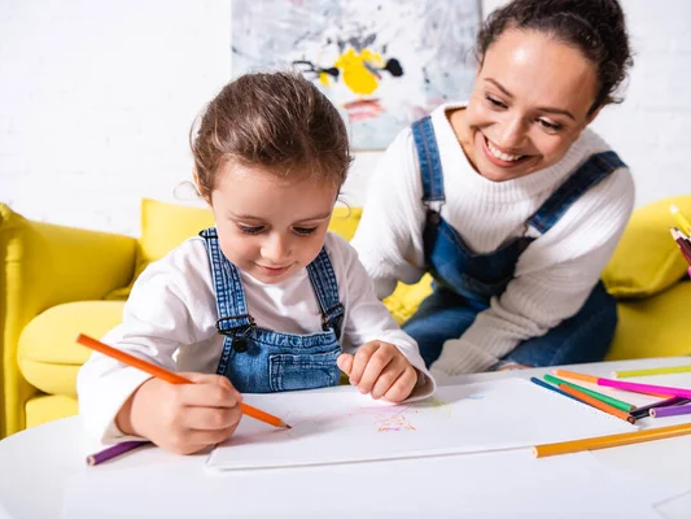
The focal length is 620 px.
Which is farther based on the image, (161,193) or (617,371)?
(161,193)

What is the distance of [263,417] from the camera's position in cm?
51

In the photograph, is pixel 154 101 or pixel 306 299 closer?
pixel 306 299

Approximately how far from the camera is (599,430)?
518mm

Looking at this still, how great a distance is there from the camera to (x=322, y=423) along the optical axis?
53 centimetres

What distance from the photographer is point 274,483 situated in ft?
1.34

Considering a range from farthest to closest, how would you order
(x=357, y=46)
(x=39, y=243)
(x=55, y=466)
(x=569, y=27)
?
(x=357, y=46) > (x=39, y=243) > (x=569, y=27) > (x=55, y=466)

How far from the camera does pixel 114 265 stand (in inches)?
66.5

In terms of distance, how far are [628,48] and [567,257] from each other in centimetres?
35

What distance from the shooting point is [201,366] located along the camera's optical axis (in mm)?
693

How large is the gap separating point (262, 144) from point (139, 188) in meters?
1.79

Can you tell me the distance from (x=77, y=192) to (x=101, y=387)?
6.29ft

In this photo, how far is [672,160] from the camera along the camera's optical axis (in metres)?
2.32

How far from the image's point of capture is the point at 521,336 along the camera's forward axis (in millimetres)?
1115

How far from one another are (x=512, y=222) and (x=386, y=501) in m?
0.77

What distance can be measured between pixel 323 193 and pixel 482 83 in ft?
1.52

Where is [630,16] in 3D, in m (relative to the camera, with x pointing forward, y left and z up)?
(2.29, -1.05, 0.89)

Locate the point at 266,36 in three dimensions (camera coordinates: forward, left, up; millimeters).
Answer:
(2211, 281, 790)

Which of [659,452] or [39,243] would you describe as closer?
[659,452]

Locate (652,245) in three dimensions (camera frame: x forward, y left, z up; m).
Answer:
(1.47, -0.72, 0.03)

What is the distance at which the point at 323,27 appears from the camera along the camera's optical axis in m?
2.21

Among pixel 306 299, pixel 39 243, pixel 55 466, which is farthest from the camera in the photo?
pixel 39 243

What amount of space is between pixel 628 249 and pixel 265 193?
1.22m
